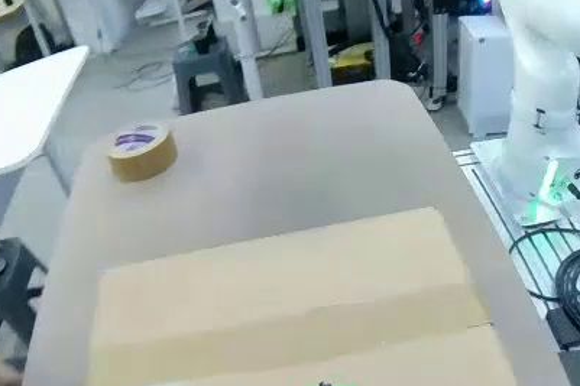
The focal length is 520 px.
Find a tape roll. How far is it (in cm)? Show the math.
Pixel: (145, 151)
Edges: (110, 163), (174, 141)
Size in the image = √((174 − 110)² + (163 − 141)²) = 68 px
Physical size ≈ 10.5 cm
Distance from the camera = focal length × physical size / size in the image = 520 × 10.5 / 68 = 80.3 cm
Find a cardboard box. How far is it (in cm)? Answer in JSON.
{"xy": [213, 339], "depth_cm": 44.0}
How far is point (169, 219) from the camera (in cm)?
71.8
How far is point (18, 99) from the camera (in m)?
1.163
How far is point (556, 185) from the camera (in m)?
0.782
